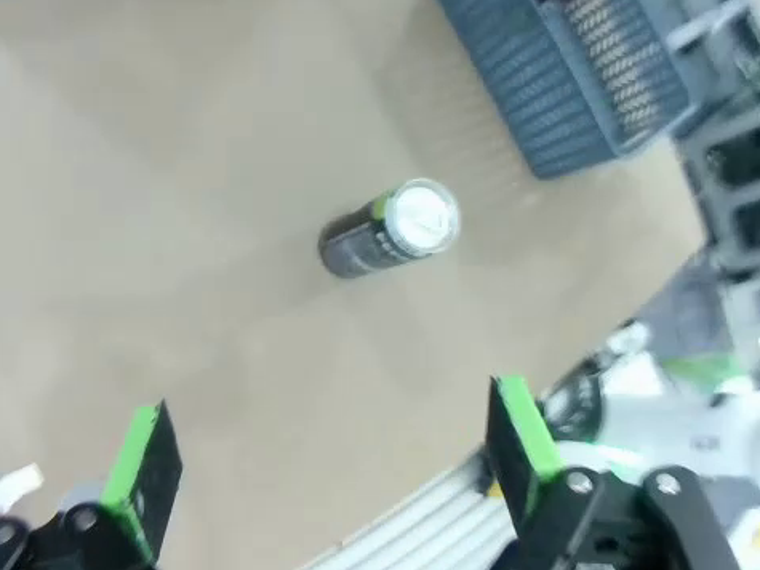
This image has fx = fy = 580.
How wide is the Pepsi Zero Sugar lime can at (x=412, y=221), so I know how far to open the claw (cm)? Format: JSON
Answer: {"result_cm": 5.1}
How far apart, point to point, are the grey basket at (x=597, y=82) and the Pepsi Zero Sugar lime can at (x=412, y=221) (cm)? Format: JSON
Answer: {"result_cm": 46.7}
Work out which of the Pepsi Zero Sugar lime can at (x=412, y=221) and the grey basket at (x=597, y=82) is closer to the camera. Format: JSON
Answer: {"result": "Pepsi Zero Sugar lime can"}
